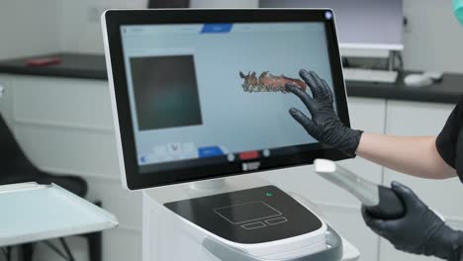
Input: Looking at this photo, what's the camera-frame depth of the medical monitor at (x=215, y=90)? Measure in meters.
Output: 2.10 m.
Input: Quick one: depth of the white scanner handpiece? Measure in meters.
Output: 1.75 m.
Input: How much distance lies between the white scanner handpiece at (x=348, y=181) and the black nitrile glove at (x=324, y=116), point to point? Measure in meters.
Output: 0.52 m.
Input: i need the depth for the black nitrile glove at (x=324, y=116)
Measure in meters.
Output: 2.25 m.
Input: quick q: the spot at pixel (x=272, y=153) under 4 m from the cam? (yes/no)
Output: Yes.
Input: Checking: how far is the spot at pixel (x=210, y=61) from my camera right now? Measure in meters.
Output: 2.10 m.
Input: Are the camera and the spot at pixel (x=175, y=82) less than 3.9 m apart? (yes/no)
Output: Yes.
